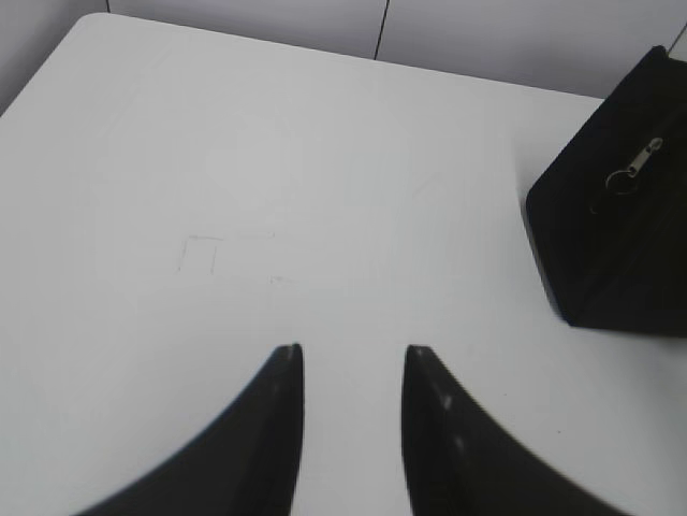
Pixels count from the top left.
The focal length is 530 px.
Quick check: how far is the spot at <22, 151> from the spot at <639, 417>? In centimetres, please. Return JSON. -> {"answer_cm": 51.9}
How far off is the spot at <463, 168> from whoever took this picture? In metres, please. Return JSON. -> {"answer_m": 0.517}
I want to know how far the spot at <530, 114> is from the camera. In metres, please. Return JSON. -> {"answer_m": 0.600}
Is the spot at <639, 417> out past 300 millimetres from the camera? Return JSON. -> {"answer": true}
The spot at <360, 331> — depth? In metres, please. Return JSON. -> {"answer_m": 0.373}
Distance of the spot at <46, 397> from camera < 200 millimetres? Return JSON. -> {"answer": false}
